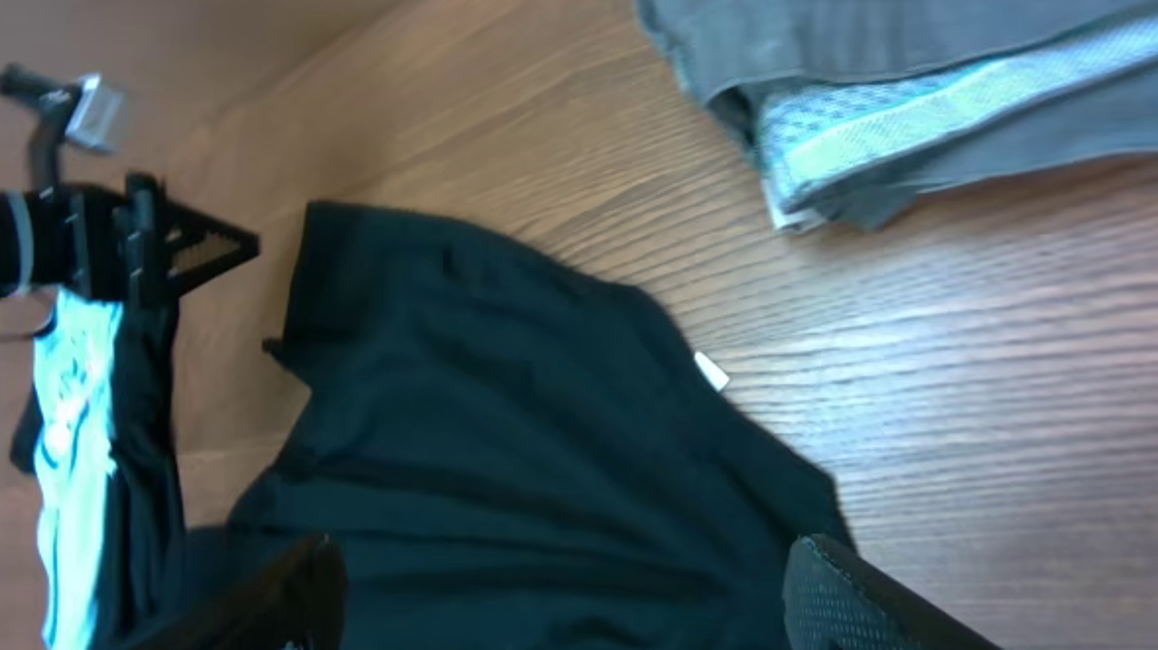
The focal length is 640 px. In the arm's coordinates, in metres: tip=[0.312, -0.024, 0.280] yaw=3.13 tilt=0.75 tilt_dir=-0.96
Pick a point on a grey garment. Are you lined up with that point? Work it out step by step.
Grey garment: pixel (1131, 117)
Spot straight below the gripper: (821, 476)
Gap right in the image ~ 0.129 m
Gap up in the image ~ 0.143 m
Image right, in the arm's axes = (cos(yaw), sin(yaw)) = (cos(3.13), sin(3.13)) = (-1.000, 0.012)
Image up, in the arm's axes = (-sin(yaw), cos(yaw)) = (-0.012, -1.000)
Move = gap right * image right + gap up * image up = 0.129 * (-1.000, 0.012) + 0.143 * (-0.012, -1.000) = (-0.131, -0.141) m
Goal = tip + move = (0.312, -0.024) + (-0.131, -0.141) = (0.181, -0.165) m
Length of the move = sqrt((-0.131)**2 + (-0.141)**2) = 0.192 m
Lined up (within 0.02 m)? 0.192 >= 0.02, so no
